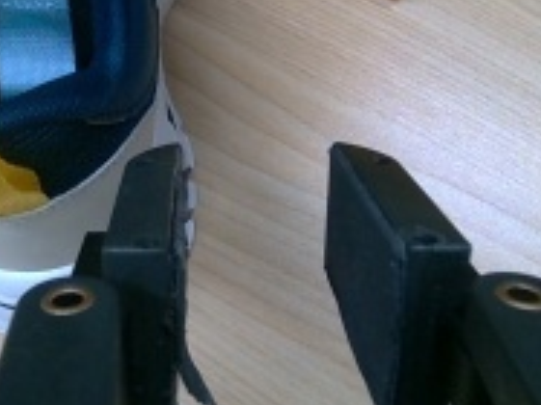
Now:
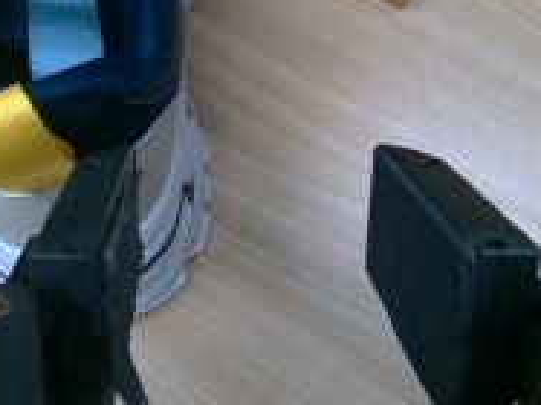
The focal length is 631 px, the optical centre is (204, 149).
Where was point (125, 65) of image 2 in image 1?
[91, 83]
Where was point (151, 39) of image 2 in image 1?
[120, 51]
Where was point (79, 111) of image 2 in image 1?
[37, 137]
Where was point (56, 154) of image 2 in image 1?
[7, 187]
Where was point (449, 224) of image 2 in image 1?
on the gripper
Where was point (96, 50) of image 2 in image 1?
[68, 62]
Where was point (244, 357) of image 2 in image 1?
[229, 370]
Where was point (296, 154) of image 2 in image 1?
[284, 158]
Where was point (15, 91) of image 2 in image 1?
out of view
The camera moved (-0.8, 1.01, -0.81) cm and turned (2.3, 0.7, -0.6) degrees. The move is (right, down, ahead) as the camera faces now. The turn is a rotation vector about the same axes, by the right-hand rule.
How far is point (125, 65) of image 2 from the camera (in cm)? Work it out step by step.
Match in image 1: (91, 83)
Lens distortion: small
With the camera's turn undone = (91, 83) rotated by (-2.3, -0.7, 0.6) degrees = (84, 107)
Disparity in y = 107 − 65 = 42 px
Pixels from centre = 107 − 149 = -42 px
Depth = (focal length × move down − pixels from centre × move ahead) / disparity = (631 × 1.01 − (-42) × (-0.81)) / 42 = (637.31 − 34.02) / 42 = 603.29 / 42 = 14.4 cm
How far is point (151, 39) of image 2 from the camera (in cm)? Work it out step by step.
Match in image 1: (120, 51)
Lens distortion: small
With the camera's turn undone = (120, 51) rotated by (-2.3, -0.7, 0.6) degrees = (114, 76)
Disparity in x = 114 − 151 = -37 px
Pixels from centre = 114 − 204 = -90 px
Depth = (focal length × move right − pixels from centre × move ahead) / disparity = (631 × (-0.8) − (-90) × (-0.81)) / (-37) = (-504.8 − 72.9) / (-37) = -577.7 / (-37) = 15.6 cm
